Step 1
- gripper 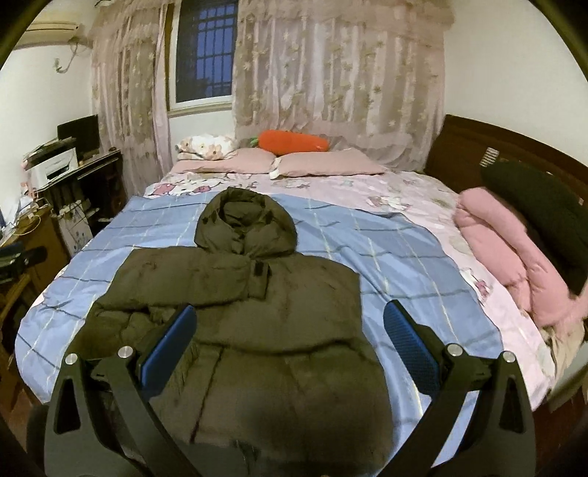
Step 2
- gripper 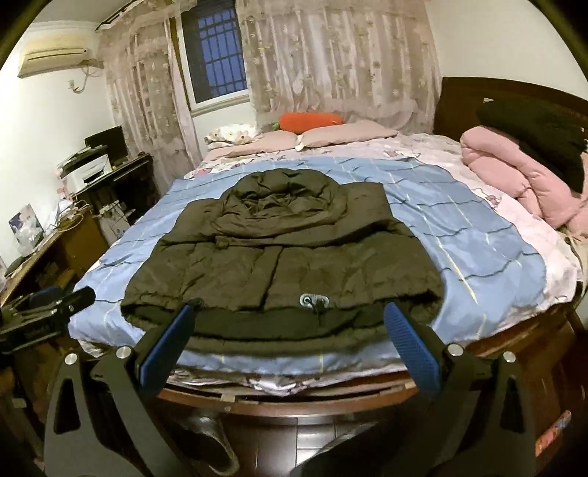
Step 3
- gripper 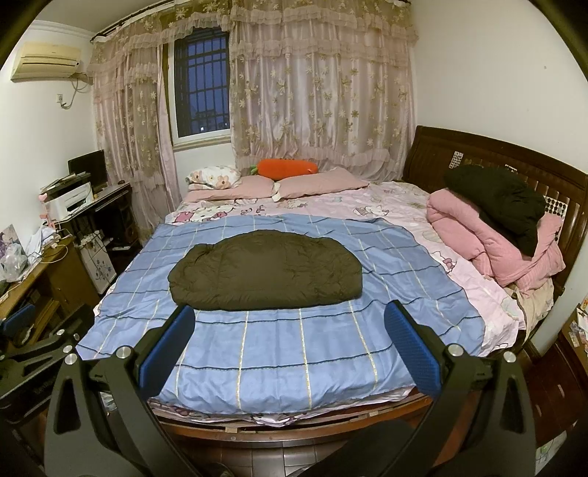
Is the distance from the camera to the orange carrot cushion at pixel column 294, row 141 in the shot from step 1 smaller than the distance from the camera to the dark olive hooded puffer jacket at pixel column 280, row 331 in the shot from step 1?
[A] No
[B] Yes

A

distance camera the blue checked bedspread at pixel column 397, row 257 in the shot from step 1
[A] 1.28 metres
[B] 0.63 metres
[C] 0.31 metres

B

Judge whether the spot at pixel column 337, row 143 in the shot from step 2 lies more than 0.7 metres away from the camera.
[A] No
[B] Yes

B

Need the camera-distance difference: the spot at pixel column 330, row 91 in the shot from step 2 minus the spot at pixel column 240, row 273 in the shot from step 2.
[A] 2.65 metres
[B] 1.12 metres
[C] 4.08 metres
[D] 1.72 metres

B

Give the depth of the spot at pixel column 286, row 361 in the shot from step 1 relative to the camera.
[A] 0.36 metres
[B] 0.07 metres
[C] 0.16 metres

A

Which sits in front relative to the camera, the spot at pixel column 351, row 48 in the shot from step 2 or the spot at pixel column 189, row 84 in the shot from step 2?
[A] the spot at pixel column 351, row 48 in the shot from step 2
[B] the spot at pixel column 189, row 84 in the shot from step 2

A

